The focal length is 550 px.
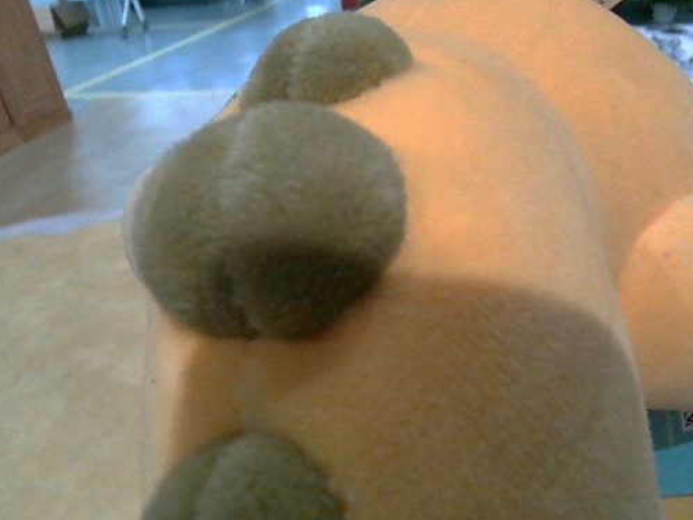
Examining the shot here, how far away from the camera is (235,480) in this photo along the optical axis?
0.219 feet

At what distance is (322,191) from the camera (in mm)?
71

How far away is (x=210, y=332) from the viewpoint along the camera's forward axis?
78 millimetres

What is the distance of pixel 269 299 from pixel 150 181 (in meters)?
0.03

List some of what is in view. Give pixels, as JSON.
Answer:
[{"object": "plush toy", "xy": [493, 234]}]

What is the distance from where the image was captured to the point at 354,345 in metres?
0.07

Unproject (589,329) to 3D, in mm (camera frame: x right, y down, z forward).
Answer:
(36, 10, 79)

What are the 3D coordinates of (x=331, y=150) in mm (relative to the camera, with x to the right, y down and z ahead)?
(-2, -14, 74)

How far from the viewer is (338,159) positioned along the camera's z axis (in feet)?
0.24

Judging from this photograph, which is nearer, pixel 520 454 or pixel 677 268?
pixel 520 454

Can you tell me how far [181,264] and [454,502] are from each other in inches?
1.82

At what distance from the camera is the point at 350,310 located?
7.5 cm

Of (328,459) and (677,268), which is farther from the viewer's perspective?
(677,268)

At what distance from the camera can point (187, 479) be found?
0.232ft

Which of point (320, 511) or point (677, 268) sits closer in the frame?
point (320, 511)

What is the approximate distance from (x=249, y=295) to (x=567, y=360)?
0.147ft

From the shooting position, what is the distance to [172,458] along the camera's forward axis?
0.251 ft
